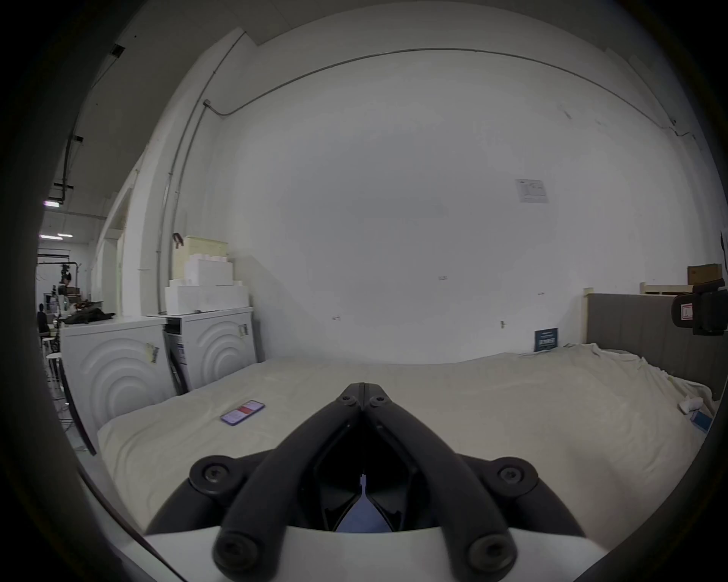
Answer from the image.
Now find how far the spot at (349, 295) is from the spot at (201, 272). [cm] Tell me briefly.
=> distance from the spot at (201, 272) to the spot at (349, 295) is roughly 90.1 cm
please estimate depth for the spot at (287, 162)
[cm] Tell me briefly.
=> The spot at (287, 162) appears at a camera distance of 139.4 cm.
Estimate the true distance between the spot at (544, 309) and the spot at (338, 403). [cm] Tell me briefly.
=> From the spot at (544, 309) to the spot at (338, 403) it is 140.6 cm.
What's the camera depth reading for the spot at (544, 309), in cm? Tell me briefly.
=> The range from the camera to the spot at (544, 309) is 98.6 cm.
